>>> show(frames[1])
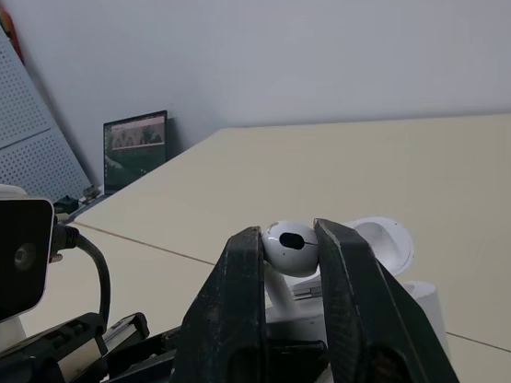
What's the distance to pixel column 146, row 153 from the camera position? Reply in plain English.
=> It's about 100.6 centimetres away.
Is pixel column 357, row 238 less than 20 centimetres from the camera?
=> yes
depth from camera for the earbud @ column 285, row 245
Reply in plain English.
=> Around 9.1 centimetres.
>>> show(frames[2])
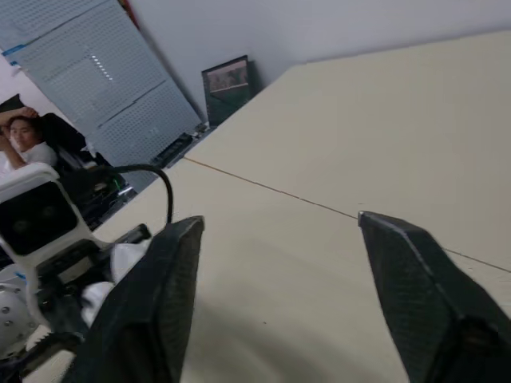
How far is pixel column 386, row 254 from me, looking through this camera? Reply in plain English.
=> Somewhere near 8.4 centimetres.
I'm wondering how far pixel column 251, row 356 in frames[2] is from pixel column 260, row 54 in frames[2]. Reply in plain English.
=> Looks like 90.5 centimetres.
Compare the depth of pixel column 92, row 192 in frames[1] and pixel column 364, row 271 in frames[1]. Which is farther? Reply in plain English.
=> Pixel column 92, row 192 in frames[1] is farther.
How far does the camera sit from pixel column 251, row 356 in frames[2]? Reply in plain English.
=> Pixel column 251, row 356 in frames[2] sits about 25.9 centimetres away.
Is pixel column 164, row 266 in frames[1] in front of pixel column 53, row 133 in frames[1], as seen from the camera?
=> yes
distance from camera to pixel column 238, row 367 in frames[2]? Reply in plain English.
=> Somewhere near 25.6 centimetres.
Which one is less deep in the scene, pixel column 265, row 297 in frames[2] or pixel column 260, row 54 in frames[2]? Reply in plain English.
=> That would be pixel column 265, row 297 in frames[2].
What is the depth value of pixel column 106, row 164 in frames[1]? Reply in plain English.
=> Around 108.7 centimetres.
